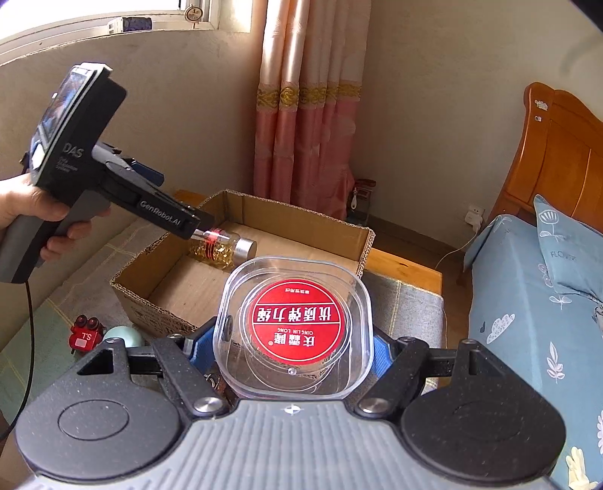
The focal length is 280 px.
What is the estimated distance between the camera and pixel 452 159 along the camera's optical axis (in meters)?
1.10

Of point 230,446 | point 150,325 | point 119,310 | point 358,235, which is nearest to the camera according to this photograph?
point 230,446

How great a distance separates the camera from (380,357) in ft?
0.33

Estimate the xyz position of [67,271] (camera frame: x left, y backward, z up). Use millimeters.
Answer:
(394, -368, -20)

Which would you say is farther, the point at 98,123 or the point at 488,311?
the point at 488,311

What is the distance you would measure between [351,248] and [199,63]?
0.50 metres

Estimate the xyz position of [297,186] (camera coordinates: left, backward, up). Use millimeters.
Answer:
(-9, -856, 226)

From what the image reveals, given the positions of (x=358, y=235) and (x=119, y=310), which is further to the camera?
(x=358, y=235)

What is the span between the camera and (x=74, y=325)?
0.30 m

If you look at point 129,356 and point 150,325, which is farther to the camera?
point 150,325

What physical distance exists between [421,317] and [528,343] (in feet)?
1.34

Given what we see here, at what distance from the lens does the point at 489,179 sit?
3.462 ft

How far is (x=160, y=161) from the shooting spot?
0.51m

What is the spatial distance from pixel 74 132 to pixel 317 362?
18.0 cm

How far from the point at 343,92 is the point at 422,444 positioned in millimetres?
1037

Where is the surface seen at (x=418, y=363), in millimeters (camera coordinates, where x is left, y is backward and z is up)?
(-38, -76, -32)

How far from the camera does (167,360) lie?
0.251 ft

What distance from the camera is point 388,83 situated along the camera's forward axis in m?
1.03

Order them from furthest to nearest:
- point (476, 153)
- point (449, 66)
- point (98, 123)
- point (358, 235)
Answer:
point (476, 153), point (449, 66), point (358, 235), point (98, 123)

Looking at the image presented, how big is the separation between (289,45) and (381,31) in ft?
2.35

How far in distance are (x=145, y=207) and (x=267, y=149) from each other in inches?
24.35

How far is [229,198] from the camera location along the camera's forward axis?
17.73 inches

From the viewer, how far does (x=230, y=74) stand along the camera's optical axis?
0.57 meters
